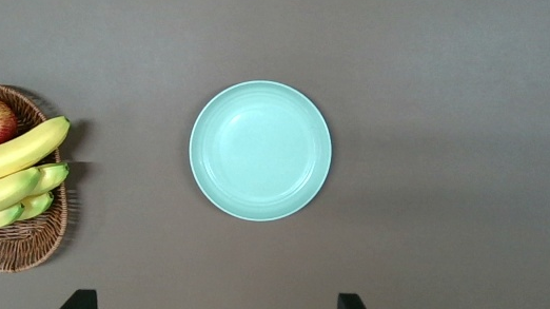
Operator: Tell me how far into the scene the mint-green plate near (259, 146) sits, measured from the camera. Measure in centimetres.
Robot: Around 59.2 cm.
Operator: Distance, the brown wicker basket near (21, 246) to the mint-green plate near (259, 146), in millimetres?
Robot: Just about 397 mm.
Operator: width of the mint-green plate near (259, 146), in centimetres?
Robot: 19.8 cm
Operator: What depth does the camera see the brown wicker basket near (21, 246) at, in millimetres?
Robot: The camera is 624 mm from the brown wicker basket near (21, 246).
